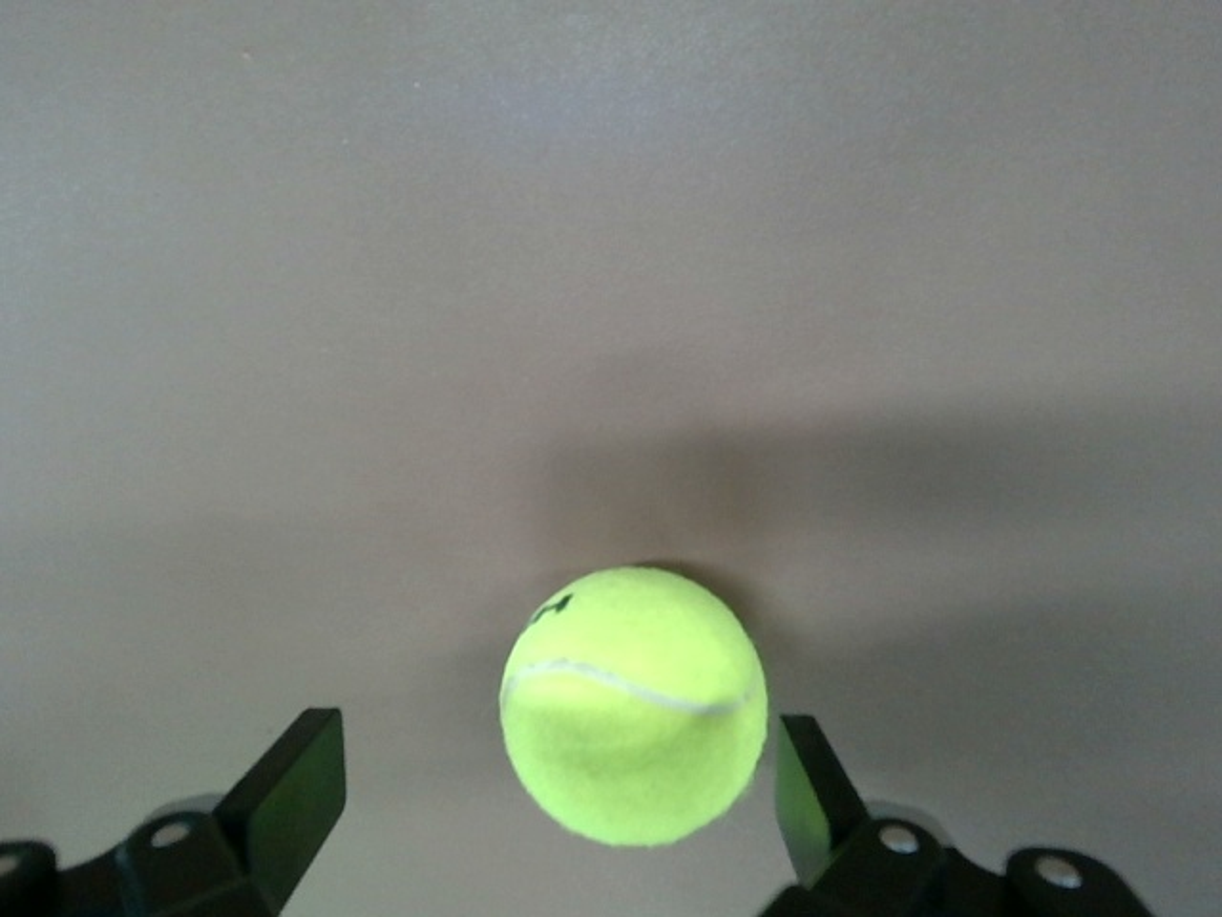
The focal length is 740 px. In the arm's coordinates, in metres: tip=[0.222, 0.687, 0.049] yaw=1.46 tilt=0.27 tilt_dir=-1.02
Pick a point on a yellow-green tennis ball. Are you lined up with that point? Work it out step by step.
Yellow-green tennis ball: pixel (634, 696)
Where the gripper would land: (566, 730)
Offset right in the picture ≈ 0.018 m
Offset up in the picture ≈ 0.021 m
Picture right, in the arm's axes = (cos(yaw), sin(yaw)) = (cos(1.46), sin(1.46)) = (0.111, 0.994)
Picture up, in the arm's axes = (-sin(yaw), cos(yaw)) = (-0.994, 0.111)
Move = offset right × picture right + offset up × picture up = 0.018 × (0.111, 0.994) + 0.021 × (-0.994, 0.111) = (-0.019, 0.020) m
New position = tip + move = (0.222, 0.687) + (-0.019, 0.020) = (0.203, 0.707) m
Length of the move = √((-0.019)² + 0.020²) = 0.028 m
Lined up (within 0.02 m)? 0.028 ≥ 0.02, so no
